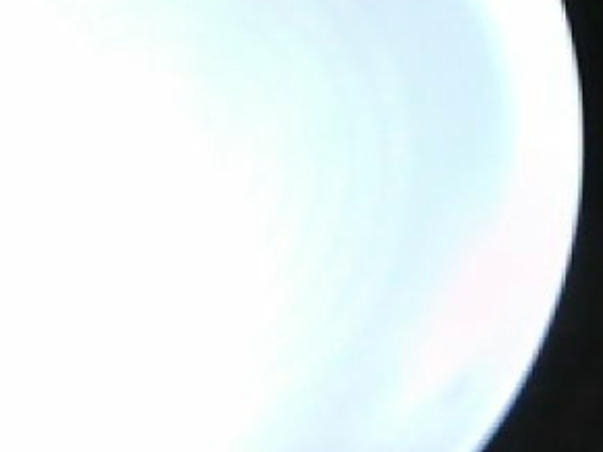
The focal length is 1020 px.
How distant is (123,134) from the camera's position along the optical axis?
0.233 metres

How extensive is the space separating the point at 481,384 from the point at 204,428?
0.201ft

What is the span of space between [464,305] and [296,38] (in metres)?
0.069

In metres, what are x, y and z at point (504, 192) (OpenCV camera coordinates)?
(0.041, -0.007, 0.203)

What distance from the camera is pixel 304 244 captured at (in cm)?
21.9

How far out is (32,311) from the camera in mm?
233

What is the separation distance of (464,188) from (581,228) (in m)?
0.027

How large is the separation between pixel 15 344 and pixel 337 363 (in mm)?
72

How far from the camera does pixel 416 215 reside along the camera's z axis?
212 mm

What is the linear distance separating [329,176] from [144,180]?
1.63 inches

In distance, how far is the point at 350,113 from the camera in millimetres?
219

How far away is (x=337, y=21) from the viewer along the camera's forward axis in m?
0.223

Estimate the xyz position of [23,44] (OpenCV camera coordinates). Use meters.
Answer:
(-0.061, -0.040, 0.242)

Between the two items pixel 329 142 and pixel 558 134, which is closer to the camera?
pixel 558 134

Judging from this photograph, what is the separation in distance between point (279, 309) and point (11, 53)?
0.278 ft

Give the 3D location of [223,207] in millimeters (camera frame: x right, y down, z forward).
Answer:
(-17, -4, 225)

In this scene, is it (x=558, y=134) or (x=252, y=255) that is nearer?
(x=558, y=134)

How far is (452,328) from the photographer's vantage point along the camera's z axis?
0.204 meters

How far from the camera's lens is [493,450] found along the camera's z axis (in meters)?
0.208

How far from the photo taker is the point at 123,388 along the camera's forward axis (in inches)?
8.90
